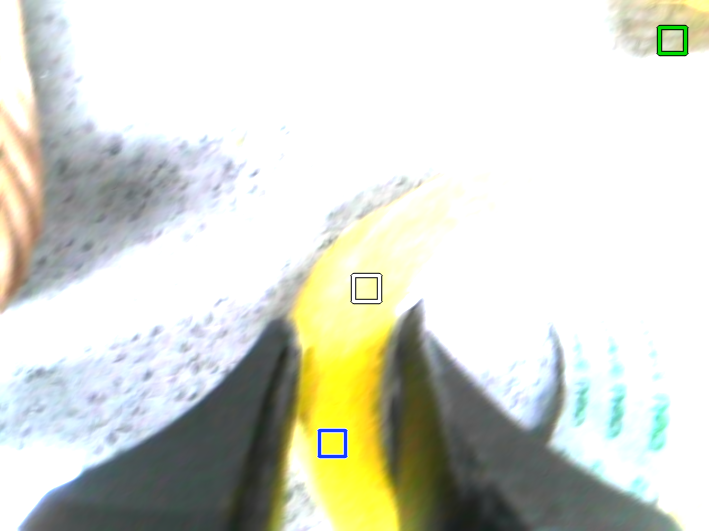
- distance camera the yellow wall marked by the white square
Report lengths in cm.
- 11 cm.
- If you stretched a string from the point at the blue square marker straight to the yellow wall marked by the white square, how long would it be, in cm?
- 3 cm.
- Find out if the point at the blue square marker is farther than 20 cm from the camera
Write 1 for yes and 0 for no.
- 0
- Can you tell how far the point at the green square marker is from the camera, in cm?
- 21 cm.
